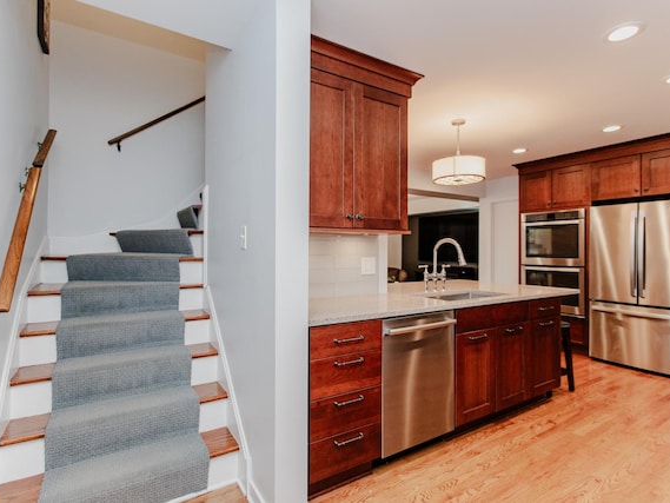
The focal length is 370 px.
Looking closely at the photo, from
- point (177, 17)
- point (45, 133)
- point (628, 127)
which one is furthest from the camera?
point (628, 127)

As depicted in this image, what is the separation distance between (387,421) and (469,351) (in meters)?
0.75

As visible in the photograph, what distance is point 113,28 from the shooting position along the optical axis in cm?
321

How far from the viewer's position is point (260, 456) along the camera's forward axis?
1.72 m

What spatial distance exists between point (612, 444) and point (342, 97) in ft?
9.13

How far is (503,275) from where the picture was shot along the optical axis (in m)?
6.04

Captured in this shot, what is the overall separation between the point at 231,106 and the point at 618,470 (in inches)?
120

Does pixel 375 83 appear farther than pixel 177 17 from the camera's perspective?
Yes

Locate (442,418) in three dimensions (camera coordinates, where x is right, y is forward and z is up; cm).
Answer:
(66, 229, -103)

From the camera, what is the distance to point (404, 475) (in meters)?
2.03

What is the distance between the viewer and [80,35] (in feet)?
10.2

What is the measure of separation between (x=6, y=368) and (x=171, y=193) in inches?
84.6

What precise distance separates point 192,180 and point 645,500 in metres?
3.99

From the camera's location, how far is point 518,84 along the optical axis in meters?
2.68

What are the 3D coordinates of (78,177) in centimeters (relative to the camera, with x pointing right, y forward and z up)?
(-220, 312, 64)

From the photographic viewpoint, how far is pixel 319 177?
211 centimetres

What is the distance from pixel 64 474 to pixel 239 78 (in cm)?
211

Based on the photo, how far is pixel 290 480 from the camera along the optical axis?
64.6 inches

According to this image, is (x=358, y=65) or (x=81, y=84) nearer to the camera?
(x=358, y=65)

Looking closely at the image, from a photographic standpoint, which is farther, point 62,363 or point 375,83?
point 375,83

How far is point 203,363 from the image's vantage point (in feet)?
7.29

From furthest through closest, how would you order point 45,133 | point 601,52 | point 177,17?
point 45,133 → point 601,52 → point 177,17

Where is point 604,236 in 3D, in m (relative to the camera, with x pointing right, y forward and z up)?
(3.02, 4.18, 0.17)
